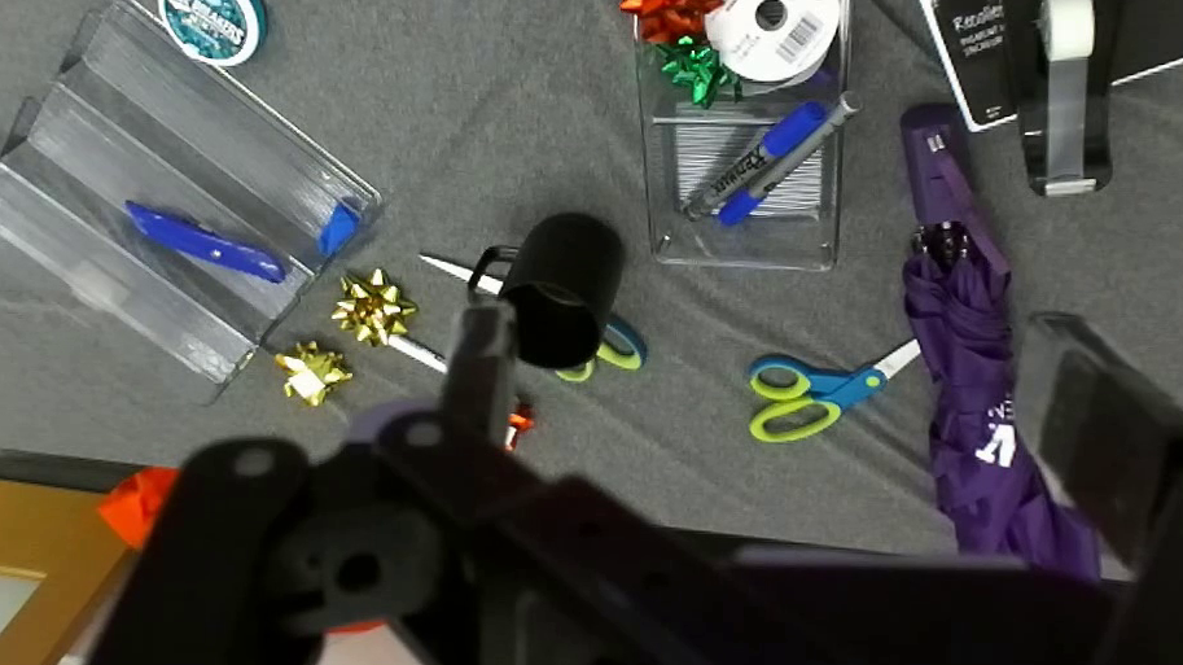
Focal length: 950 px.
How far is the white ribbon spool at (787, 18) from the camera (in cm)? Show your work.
Physical span ≈ 8.4 cm
Edges: (704, 18), (840, 18)
Apparent span = 840 - 704 = 136 px
Depth = focal length * physical span / apparent span = 950 * 8.4 / 136 = 58.7 cm
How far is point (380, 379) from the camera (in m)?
0.912
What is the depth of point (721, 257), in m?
0.737
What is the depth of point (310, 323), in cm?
88.8
